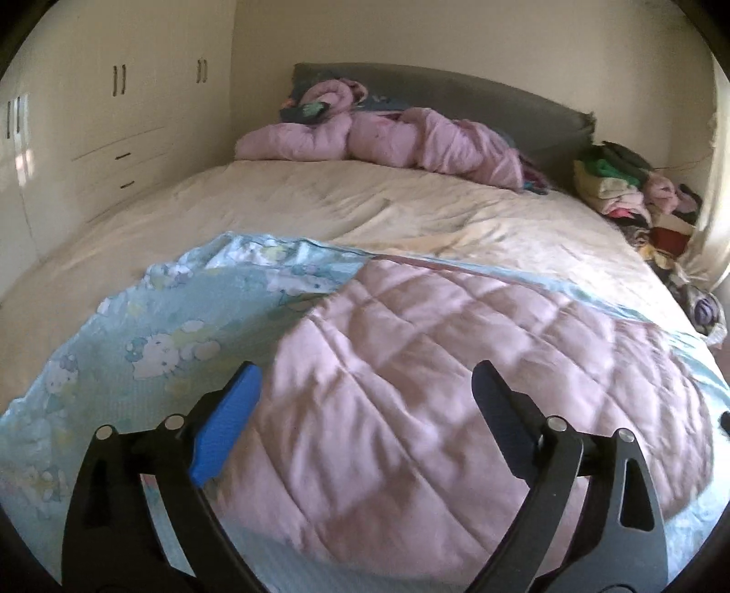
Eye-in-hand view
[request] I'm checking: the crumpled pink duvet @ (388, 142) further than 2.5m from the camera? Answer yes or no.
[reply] No.
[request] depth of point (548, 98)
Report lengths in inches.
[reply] Approximately 49.5in.
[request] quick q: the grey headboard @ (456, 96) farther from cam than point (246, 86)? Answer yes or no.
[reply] No.
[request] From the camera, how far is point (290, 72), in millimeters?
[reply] Its depth is about 1590mm.
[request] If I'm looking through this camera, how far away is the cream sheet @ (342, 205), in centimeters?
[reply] It's 67.2cm away.
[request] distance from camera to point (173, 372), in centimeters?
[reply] Close to 23.9cm.
